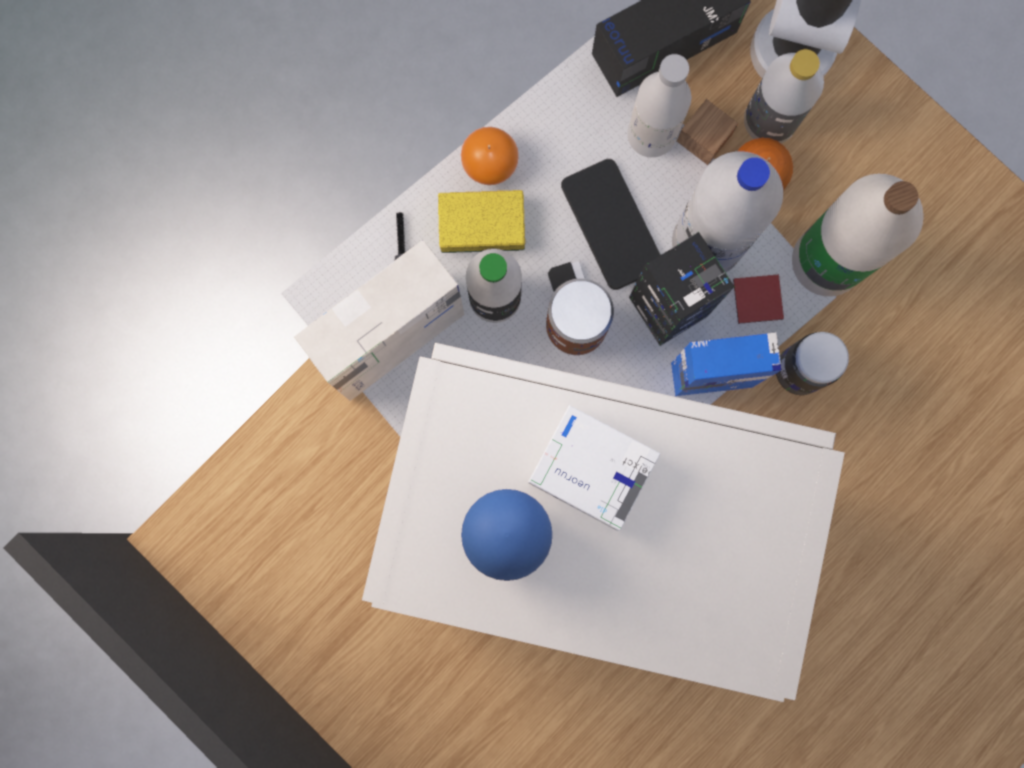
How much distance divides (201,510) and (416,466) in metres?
0.558

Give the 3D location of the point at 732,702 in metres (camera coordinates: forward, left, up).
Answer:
(1.554, -0.257, -0.372)

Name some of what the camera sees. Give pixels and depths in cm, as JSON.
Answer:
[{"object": "bottle", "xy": [660, 108], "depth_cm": 146.8}, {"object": "box", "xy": [594, 468], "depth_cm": 107.9}]

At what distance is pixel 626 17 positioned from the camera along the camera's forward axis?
1.543 metres

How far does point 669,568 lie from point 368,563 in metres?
0.563

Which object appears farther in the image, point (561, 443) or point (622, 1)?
point (622, 1)

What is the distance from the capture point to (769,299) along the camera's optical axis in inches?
62.96

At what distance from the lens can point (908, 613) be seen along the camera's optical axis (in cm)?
156.5

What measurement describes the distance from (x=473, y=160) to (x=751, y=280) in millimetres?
363

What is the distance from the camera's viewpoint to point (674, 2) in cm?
154.5

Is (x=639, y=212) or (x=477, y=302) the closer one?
(x=477, y=302)

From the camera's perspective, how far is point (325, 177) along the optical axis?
8.093 feet

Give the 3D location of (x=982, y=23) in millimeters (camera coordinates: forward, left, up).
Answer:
(2501, -884, 677)

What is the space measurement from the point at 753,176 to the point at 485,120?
4.075ft

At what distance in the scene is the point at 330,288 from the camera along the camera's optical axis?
63.29 inches

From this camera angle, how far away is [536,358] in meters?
1.598

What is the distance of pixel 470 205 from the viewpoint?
158.3 centimetres

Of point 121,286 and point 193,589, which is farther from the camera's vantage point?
point 121,286
